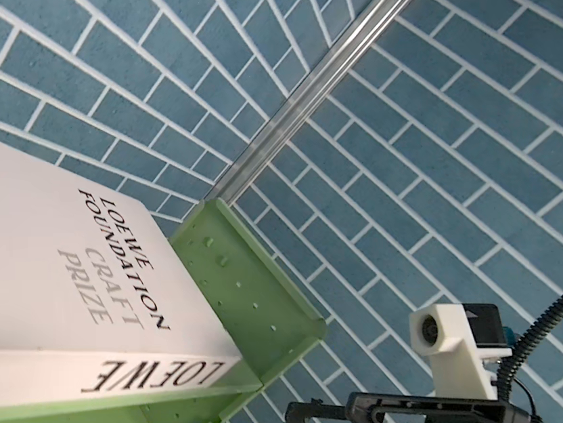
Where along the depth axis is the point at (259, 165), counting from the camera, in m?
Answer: It's 0.817 m away.
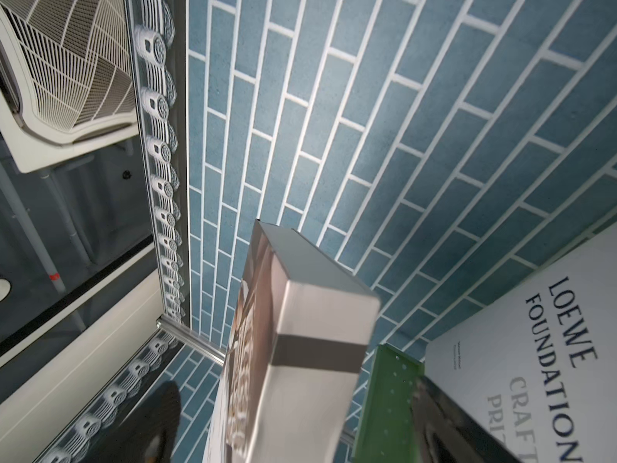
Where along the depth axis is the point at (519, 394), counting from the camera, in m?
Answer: It's 0.237 m away.
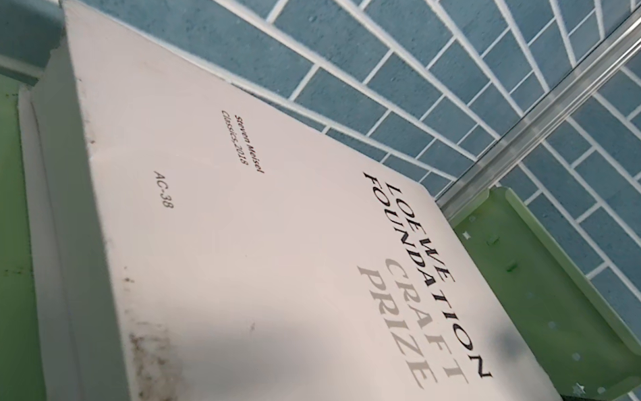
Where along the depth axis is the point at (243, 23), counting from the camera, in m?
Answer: It's 0.300 m away.
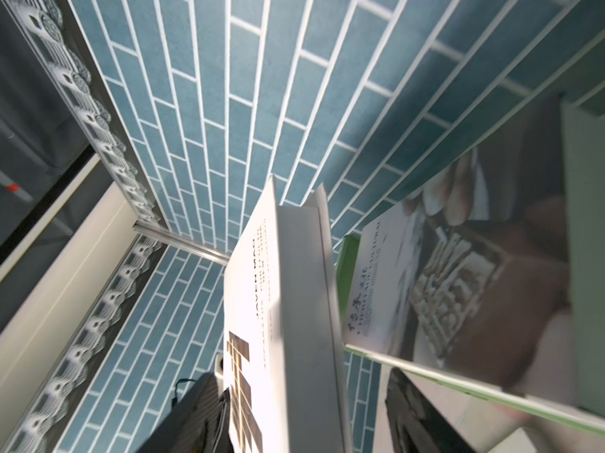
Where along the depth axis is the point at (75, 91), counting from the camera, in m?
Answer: It's 0.440 m away.
